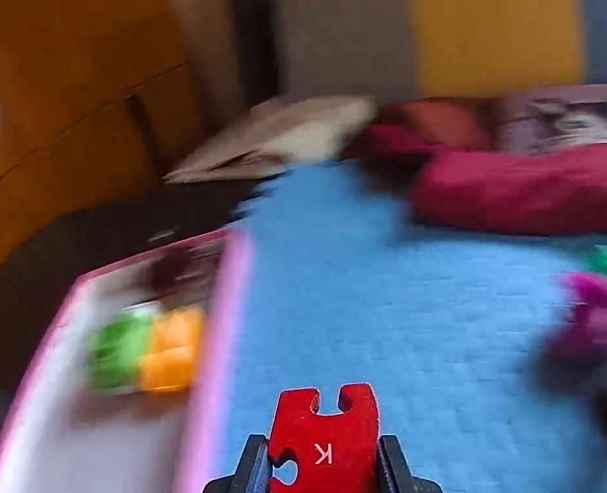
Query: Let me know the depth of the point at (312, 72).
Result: Maybe 988 mm.
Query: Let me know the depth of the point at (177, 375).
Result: Maybe 244 mm.
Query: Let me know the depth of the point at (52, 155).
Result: Maybe 940 mm.
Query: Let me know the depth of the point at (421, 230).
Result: Maybe 338 mm.
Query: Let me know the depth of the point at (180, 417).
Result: Maybe 234 mm.
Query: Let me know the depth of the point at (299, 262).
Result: Maybe 343 mm.
